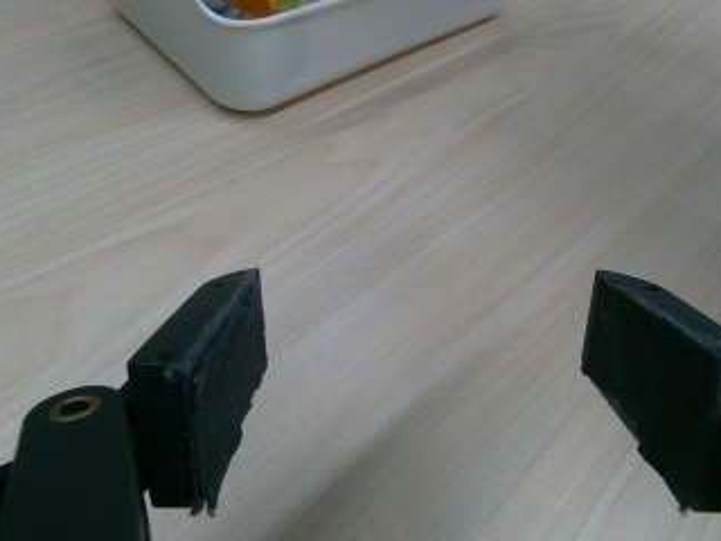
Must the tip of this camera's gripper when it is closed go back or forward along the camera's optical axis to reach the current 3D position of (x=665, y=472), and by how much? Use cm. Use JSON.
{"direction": "back", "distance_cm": 3.6}

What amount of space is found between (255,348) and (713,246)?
226 millimetres

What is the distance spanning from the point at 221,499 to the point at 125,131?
0.162 m

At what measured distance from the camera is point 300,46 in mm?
210

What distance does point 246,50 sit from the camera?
0.199 m

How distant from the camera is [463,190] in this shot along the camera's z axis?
0.726 feet

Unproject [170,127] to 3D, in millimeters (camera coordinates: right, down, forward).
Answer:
(-86, -65, 224)

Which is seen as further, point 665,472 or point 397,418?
point 397,418

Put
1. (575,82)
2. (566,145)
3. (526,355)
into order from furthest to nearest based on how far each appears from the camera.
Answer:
(575,82), (566,145), (526,355)

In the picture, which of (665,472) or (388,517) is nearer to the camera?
(665,472)

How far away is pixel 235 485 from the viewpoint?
0.143 m

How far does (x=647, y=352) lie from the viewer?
0.262 ft

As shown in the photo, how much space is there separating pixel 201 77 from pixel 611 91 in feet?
0.756

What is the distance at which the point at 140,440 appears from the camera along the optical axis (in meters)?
0.067

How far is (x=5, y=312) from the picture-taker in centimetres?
16.6

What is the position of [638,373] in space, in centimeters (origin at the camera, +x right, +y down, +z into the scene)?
(4.8, 1.8, 8.2)

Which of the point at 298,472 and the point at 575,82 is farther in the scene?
the point at 575,82

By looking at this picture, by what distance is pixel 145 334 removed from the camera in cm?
16.7

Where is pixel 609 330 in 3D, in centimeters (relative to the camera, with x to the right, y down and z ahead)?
(4.7, 1.1, 9.0)

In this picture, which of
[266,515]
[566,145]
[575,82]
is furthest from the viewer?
[575,82]

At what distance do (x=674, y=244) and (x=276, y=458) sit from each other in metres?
0.196

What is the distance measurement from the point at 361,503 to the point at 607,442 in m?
0.086

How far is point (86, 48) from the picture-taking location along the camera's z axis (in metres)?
0.249

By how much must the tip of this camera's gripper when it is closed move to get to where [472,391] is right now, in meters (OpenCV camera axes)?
(0.023, 0.035, 0.055)

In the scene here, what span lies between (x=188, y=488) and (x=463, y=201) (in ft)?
0.578

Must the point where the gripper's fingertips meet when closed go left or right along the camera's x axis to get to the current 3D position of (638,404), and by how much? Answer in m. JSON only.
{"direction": "right", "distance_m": 0.033}

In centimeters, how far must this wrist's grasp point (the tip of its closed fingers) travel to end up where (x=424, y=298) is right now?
7.5
